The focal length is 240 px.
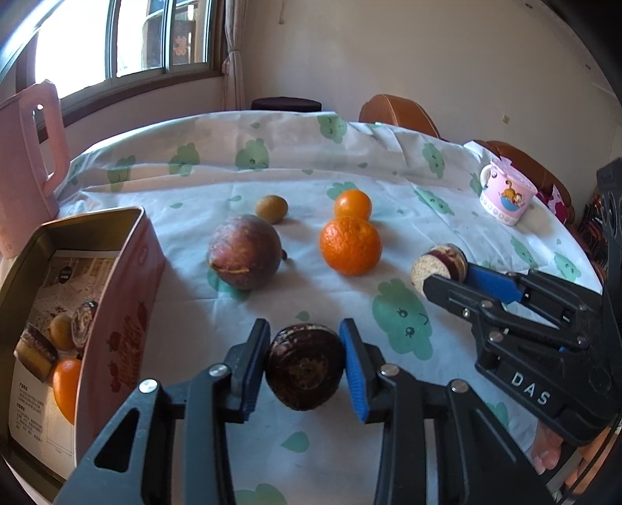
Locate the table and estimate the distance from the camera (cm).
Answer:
(271, 163), 28.7 cm

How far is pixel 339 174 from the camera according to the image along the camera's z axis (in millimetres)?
288

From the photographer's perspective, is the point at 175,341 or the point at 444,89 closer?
the point at 175,341

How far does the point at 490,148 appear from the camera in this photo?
1.60 meters

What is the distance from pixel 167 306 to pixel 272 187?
17.0 cm

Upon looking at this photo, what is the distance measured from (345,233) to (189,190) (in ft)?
0.60

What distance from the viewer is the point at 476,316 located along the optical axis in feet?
0.31

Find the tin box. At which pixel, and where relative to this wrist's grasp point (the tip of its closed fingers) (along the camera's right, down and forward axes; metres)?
(128,295), offset (-0.100, -0.018, -0.023)

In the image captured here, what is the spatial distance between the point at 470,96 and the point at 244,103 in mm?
2391

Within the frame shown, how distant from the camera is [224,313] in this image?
0.14 meters

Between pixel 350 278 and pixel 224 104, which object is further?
pixel 224 104

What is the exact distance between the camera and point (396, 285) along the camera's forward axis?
174 millimetres

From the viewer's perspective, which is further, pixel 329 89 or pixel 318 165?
pixel 329 89

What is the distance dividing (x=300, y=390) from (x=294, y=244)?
12.3 cm

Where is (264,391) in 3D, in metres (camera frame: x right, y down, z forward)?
(-0.021, 0.067, 0.113)

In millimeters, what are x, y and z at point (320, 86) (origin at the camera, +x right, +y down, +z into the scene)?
(160, -1729, 1816)

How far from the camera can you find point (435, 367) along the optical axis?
12.8 cm

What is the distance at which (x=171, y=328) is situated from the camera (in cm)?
13.0

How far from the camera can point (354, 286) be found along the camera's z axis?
0.17 meters
